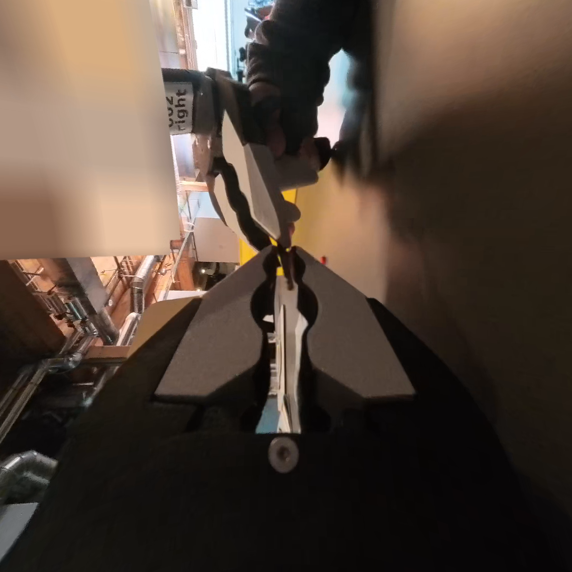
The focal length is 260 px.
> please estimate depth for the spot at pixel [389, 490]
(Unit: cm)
approx. 4.7 cm
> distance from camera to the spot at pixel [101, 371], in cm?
approx. 319.6 cm
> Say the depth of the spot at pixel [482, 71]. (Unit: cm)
approx. 7.7 cm
